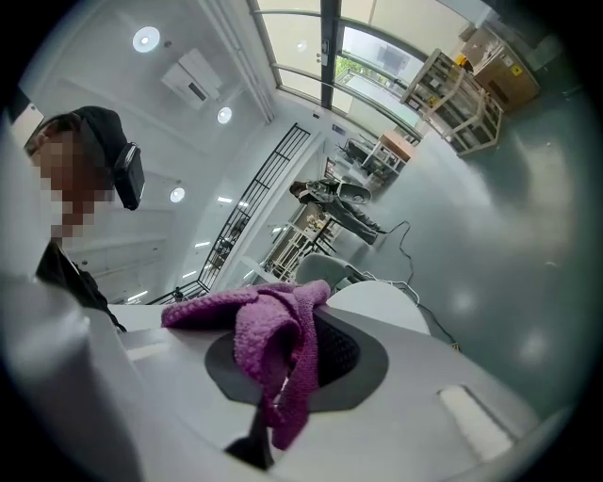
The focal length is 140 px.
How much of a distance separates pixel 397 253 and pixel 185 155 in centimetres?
568.1

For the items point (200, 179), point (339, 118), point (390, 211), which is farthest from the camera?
point (200, 179)

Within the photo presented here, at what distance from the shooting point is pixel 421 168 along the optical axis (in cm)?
177.1

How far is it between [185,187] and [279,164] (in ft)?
10.97

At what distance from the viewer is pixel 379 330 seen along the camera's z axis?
67 millimetres

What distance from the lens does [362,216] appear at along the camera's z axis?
78.62 inches

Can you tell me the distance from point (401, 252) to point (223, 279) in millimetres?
5566

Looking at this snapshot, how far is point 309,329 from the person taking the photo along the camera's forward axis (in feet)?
0.27

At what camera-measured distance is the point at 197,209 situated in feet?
14.76

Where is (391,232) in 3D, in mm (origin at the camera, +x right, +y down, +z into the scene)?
(1212, -47, 1739)

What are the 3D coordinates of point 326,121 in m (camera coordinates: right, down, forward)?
(0.744, -3.408, 3.575)

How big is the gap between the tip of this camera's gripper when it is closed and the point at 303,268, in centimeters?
83.1

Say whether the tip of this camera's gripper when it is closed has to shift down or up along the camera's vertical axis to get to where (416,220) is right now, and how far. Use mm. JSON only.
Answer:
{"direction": "up", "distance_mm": 221}

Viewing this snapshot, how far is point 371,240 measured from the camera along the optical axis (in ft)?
6.68

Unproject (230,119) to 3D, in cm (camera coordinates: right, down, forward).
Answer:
(-240.1, -393.4, 371.2)

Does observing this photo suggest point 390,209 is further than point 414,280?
Yes

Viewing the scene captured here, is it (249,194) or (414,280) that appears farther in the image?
(249,194)

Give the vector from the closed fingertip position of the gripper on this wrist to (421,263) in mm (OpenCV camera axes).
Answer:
(1022, 181, 880)

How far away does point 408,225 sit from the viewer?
146.4 cm

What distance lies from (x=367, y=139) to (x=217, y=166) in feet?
16.05

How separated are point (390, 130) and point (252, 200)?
4.65m

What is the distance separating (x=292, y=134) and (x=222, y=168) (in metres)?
2.84

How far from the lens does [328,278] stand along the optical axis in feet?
2.79

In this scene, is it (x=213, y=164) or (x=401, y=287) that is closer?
(x=401, y=287)

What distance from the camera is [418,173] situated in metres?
1.80

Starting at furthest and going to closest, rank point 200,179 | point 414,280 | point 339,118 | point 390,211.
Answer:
point 200,179, point 339,118, point 390,211, point 414,280

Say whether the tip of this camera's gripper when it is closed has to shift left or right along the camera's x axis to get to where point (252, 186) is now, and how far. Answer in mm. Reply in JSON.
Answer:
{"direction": "left", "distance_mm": 1825}
